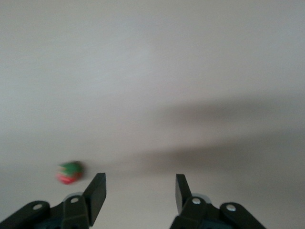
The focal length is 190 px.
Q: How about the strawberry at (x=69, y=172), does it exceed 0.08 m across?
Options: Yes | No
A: No
